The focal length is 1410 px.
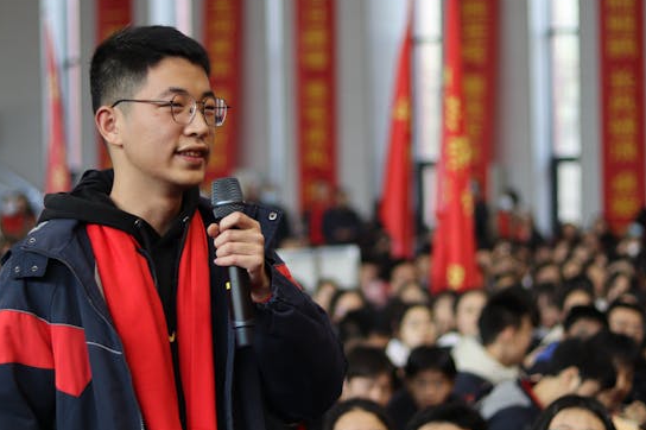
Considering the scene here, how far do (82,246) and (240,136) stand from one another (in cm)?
1529

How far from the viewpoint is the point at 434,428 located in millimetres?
3469

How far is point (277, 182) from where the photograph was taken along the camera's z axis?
664 inches

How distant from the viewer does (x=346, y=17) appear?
52.4 feet

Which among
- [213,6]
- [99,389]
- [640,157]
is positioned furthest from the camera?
[213,6]

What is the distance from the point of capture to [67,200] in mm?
1868

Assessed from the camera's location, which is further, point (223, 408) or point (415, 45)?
point (415, 45)

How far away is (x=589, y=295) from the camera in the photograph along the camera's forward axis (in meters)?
7.18

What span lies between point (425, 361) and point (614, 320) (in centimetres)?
156

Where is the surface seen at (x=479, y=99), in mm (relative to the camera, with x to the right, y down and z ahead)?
(1645, -1220, 14900)

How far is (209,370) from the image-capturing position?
1.85m

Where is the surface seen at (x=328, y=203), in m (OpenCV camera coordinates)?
(0.06, -0.12, 15.21)

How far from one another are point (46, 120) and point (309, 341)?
60.5 ft

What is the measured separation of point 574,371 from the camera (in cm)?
444

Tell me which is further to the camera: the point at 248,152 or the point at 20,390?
the point at 248,152

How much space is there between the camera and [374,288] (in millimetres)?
9535

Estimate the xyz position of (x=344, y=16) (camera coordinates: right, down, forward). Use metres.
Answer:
(0.25, -2.25, 15.99)

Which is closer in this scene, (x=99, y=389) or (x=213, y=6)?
(x=99, y=389)

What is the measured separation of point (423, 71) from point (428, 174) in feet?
3.85

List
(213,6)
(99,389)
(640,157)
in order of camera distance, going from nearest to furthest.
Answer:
(99,389), (640,157), (213,6)

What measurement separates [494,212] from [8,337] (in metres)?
12.9

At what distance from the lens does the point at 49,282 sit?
1801 millimetres

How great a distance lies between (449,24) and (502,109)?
6682 mm
